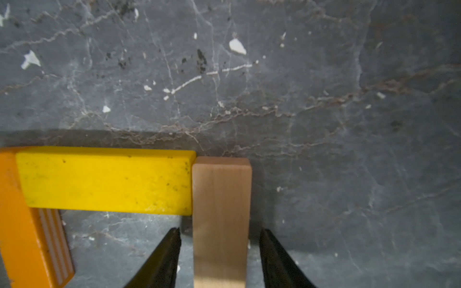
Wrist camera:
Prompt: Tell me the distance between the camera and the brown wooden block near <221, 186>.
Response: Measured from the camera, the brown wooden block near <221, 186> is 7.6 cm away.

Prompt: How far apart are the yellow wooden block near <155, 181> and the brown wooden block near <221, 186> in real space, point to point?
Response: Measured point to point, the yellow wooden block near <155, 181> and the brown wooden block near <221, 186> are 3.3 cm apart.

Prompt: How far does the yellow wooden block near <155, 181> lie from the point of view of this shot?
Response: Seen from the camera, the yellow wooden block near <155, 181> lies at a depth of 8.0 cm.

